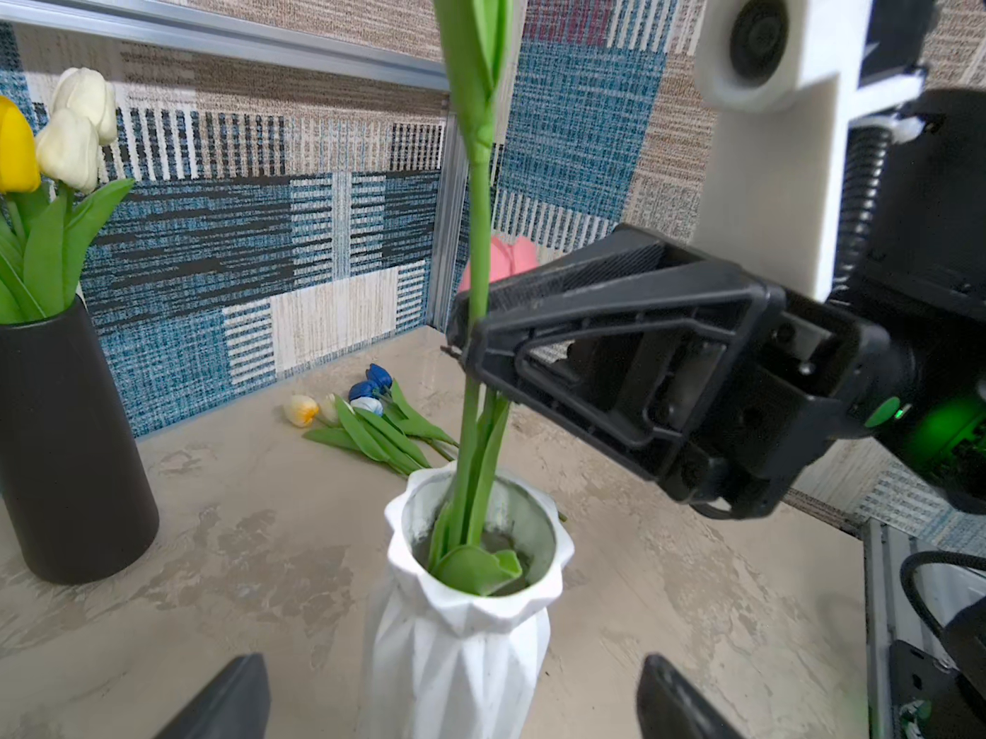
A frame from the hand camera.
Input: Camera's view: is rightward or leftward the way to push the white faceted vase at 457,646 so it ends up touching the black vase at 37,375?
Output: leftward
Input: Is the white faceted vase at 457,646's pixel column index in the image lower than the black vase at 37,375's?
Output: no
